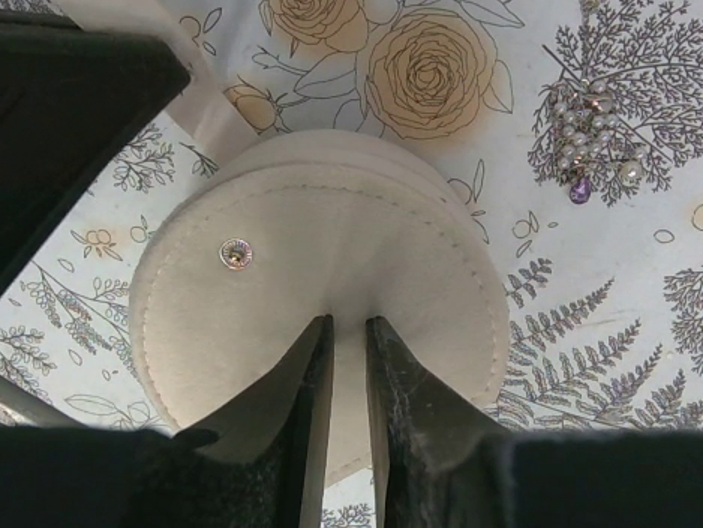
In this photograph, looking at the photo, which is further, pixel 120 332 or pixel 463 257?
pixel 120 332

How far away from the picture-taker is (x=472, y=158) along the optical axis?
0.602 ft

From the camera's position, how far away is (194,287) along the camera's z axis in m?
0.147

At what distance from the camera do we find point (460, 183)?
0.187 m

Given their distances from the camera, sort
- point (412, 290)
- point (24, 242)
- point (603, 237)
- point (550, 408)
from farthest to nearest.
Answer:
point (550, 408)
point (603, 237)
point (412, 290)
point (24, 242)

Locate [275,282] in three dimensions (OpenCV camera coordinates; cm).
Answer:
(-1.9, 0.5, 14.6)

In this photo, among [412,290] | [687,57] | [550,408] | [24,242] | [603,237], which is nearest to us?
[24,242]

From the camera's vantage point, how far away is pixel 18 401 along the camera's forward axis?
230 millimetres

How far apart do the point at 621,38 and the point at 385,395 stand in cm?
13.6

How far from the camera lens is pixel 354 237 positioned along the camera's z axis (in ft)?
0.459

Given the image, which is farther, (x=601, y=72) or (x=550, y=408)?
(x=550, y=408)

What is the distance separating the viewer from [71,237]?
204 millimetres

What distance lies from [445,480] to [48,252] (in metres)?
0.200

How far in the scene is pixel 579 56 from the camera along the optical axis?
0.171m

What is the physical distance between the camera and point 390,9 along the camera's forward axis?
0.171 metres

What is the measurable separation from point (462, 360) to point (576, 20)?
0.103 metres

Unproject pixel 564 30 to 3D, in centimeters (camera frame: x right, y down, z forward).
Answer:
(6.2, -6.8, 16.9)

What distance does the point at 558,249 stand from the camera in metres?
0.191

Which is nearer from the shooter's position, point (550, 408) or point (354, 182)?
point (354, 182)

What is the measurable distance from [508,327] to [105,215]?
138 millimetres

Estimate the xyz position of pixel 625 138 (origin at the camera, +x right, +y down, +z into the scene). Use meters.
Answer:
(0.084, -0.038, 0.178)

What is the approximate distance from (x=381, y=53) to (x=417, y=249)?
0.070 meters

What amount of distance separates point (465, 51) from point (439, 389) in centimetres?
11.6
